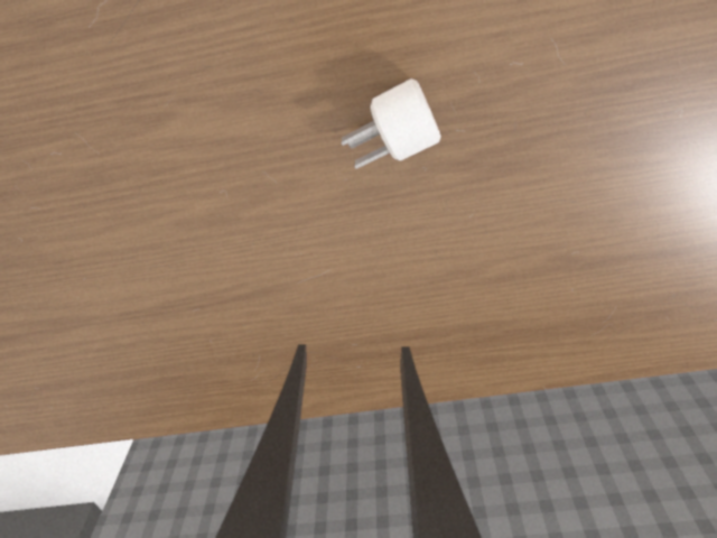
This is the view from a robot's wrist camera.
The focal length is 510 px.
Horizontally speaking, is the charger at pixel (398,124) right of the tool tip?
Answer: Yep.
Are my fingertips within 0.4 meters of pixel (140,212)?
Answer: Yep.
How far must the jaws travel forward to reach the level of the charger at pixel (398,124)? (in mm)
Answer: 101 millimeters.
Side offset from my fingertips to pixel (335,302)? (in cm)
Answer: Left by 1.3 centimeters.
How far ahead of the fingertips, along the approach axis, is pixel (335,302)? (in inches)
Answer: 5.1 inches.
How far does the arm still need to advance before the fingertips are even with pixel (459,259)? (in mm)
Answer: 129 millimeters.
